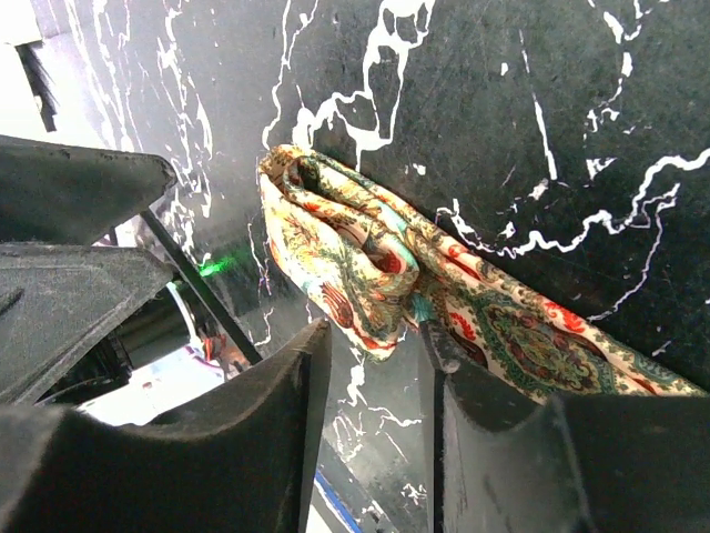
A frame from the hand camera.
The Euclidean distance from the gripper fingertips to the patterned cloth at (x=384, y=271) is 2.1 cm.
